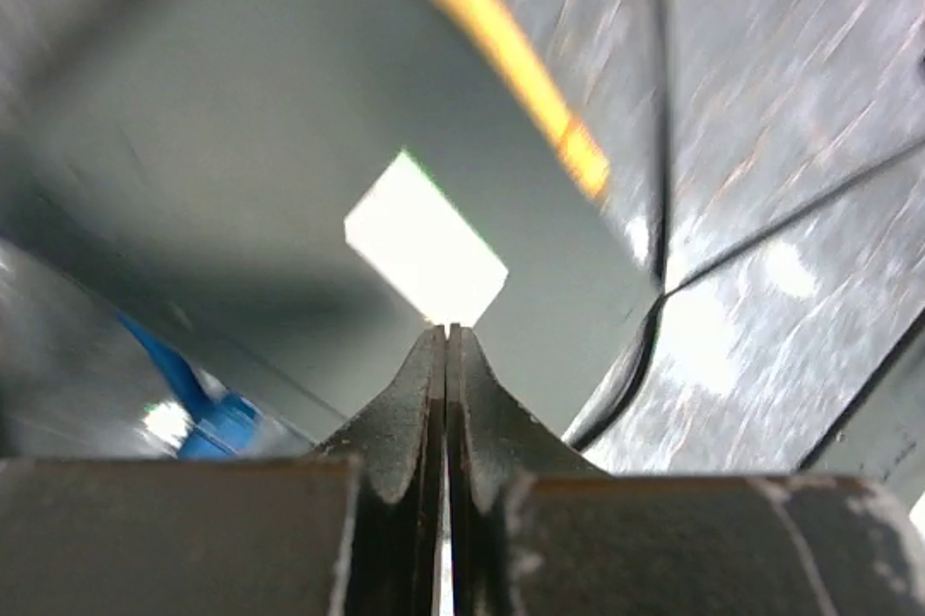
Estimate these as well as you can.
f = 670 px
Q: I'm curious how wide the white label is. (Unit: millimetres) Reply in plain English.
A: In reality, the white label is 24 mm wide.
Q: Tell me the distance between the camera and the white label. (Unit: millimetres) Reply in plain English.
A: The range from the camera to the white label is 156 mm.
